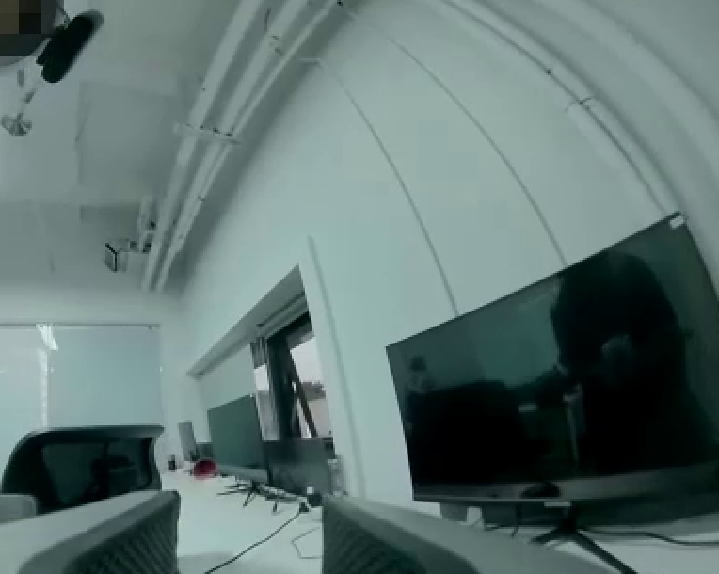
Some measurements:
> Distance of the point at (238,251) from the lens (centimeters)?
Roughly 187.1 centimeters.
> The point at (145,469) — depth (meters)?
Roughly 0.370 meters.
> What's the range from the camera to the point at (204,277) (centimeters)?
Roughly 232.1 centimeters.
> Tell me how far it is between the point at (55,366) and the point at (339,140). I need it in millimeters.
Roughly 2961 millimeters.
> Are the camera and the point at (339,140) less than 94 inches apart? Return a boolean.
True
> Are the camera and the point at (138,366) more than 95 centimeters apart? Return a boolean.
True
